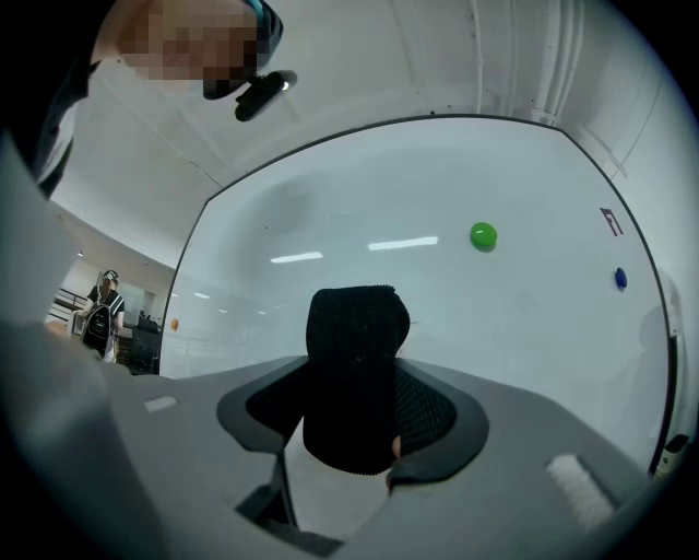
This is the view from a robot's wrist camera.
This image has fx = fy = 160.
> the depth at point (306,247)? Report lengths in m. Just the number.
0.222
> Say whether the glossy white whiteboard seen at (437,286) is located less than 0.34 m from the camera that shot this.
Yep
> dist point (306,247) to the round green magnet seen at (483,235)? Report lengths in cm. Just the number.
21.8
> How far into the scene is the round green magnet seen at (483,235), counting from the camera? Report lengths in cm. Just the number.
14.8
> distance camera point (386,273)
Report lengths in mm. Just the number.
175
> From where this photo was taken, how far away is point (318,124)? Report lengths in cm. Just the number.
170.0
